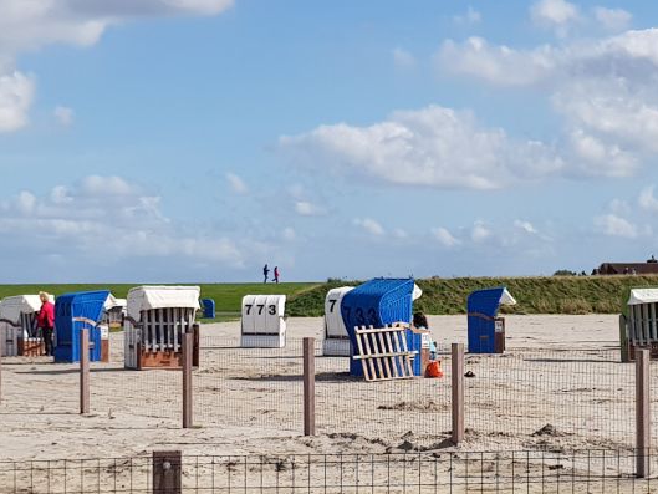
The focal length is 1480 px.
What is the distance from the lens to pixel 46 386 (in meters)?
29.1

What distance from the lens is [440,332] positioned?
53.5 m

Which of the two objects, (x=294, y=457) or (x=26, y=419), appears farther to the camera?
(x=26, y=419)

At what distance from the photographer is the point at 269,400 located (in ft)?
81.3

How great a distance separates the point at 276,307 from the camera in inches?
1684

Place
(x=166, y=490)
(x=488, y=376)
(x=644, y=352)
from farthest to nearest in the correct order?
(x=488, y=376)
(x=644, y=352)
(x=166, y=490)

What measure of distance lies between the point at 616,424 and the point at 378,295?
1249 cm

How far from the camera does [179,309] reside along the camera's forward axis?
35.4m

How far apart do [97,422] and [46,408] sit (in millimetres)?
2797

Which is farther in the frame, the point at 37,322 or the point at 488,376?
the point at 37,322

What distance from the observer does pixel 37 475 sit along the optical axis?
15237mm

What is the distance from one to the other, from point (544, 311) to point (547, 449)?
199 feet

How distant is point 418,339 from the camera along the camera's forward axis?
31176 millimetres

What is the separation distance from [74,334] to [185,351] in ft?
57.0

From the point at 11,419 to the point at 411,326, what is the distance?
11.1 metres

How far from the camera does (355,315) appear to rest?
32.0 meters

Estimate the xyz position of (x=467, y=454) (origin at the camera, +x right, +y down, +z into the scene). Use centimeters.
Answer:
(150, 225, 1599)

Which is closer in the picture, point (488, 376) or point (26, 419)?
point (26, 419)

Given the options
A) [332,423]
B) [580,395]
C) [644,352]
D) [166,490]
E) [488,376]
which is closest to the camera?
[166,490]

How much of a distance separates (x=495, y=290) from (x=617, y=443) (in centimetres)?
2294

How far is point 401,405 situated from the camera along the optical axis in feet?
76.1

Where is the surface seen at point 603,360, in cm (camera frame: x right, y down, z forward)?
(684, 282, 3658)

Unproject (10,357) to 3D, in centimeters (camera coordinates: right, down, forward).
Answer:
(-875, 305, 4099)
